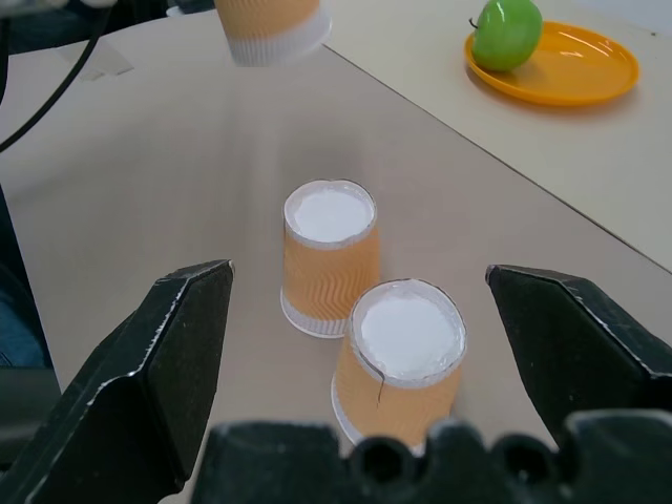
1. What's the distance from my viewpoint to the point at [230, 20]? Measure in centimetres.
about 26.9 cm
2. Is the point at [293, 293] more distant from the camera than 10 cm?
yes
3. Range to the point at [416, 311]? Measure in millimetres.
about 192 mm
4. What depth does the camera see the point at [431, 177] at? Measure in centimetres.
about 38.2 cm
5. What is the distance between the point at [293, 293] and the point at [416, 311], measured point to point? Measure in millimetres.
about 94 mm
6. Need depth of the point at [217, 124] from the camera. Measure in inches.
about 17.3 in
